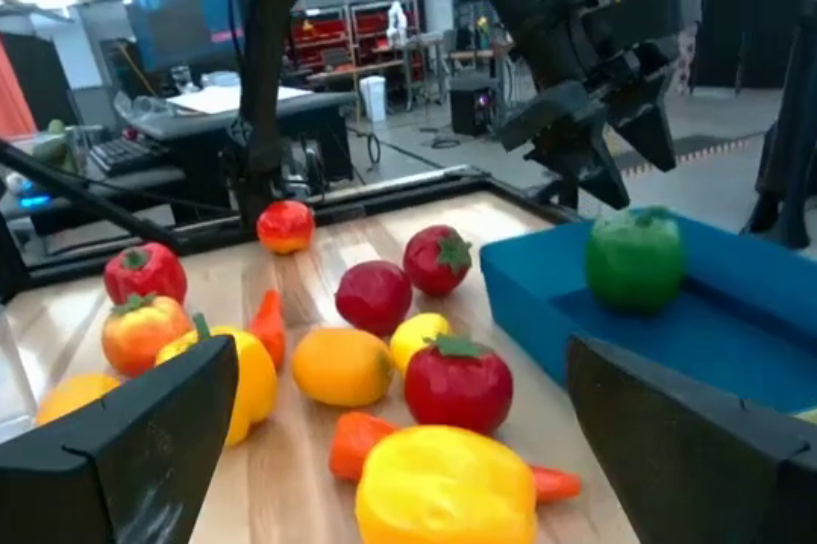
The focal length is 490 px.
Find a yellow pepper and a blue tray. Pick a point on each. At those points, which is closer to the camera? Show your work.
Yellow pepper: at (446, 491), depth ≈ 20.9 cm
Blue tray: at (741, 334), depth ≈ 37.3 cm
Depths: 20.9 < 37.3
Answer: yellow pepper
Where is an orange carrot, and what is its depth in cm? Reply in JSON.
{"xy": [557, 484], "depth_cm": 26.2}
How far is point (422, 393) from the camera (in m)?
0.30
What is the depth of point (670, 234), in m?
0.38
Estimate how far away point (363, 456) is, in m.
0.29
